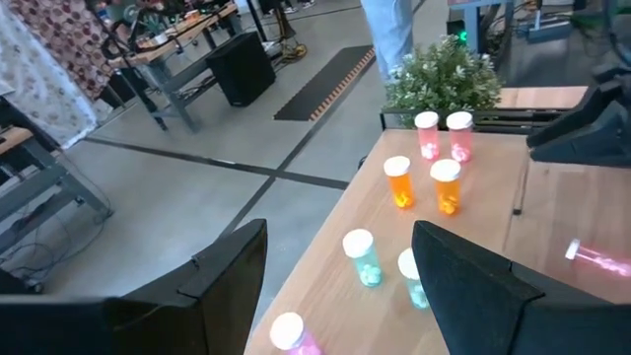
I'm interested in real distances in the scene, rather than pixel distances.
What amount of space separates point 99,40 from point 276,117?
2.574 m

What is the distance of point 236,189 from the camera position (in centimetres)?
227.4

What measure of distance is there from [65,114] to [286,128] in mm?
2772

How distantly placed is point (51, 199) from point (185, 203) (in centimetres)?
100.8

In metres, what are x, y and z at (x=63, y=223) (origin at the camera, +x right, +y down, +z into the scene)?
(-2.148, 0.367, 2.672)

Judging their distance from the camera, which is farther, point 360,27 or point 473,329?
point 360,27

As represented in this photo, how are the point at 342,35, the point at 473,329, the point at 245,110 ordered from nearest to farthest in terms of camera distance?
the point at 473,329, the point at 245,110, the point at 342,35

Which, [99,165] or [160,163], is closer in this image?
[160,163]

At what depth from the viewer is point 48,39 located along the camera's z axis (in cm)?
335.7

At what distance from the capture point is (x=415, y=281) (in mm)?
252

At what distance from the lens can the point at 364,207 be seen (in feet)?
1.310

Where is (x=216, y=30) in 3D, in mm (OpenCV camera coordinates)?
(-1109, -1647, 3486)

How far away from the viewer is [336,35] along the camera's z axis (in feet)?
13.149

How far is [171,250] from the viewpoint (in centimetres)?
199.4

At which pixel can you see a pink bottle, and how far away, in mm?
(287, 333), 244 mm

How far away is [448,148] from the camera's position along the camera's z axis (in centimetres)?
42.5

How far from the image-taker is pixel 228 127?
10.014 ft

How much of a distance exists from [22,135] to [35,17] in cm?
210.9
